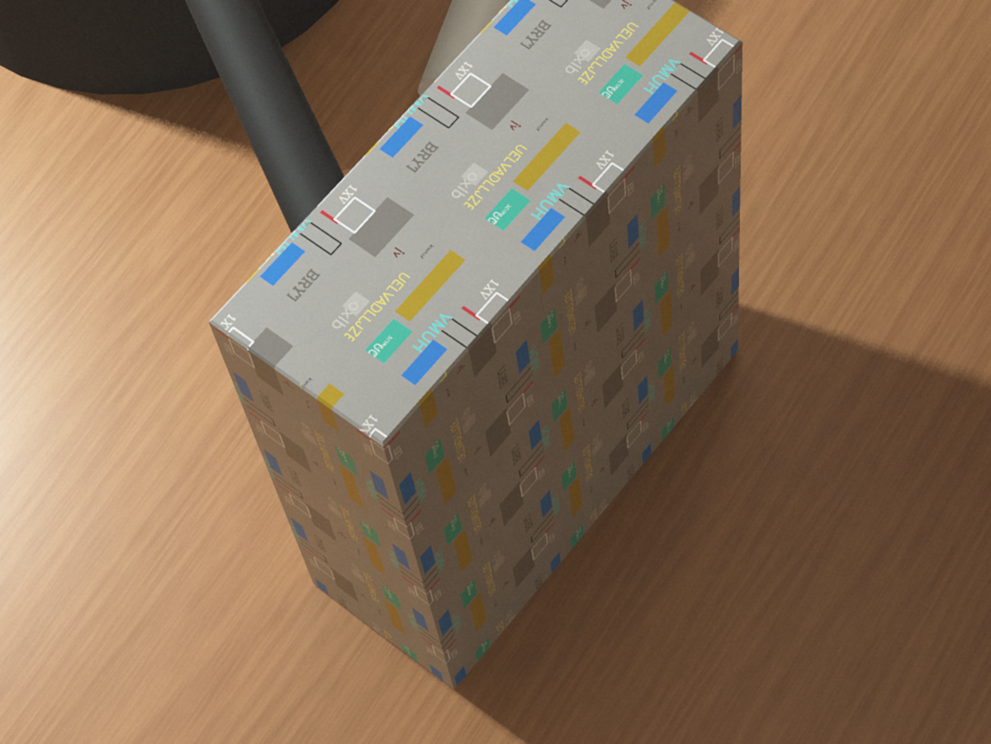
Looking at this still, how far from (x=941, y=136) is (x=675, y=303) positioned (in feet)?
0.56

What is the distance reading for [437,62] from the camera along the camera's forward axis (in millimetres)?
871

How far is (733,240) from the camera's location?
2.492ft

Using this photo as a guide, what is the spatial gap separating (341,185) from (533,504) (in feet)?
0.46

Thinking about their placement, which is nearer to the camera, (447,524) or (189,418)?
(447,524)

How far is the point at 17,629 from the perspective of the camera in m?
0.81

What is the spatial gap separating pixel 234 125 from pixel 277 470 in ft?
0.72

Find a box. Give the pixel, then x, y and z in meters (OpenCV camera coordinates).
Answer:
[499,315], at (0.001, -0.015, 0.633)

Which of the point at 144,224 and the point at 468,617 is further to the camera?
the point at 144,224

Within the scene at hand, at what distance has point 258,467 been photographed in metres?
0.83

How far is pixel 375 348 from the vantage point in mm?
630

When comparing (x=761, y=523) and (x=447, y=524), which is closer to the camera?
(x=447, y=524)

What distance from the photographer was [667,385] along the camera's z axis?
2.585ft

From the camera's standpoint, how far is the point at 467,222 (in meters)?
0.65

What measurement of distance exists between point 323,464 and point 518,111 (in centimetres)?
11.4

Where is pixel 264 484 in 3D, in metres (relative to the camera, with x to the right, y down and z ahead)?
(-0.080, 0.039, 0.824)

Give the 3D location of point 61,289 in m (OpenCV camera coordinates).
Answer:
(-0.159, -0.030, 0.867)

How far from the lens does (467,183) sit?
25.65 inches
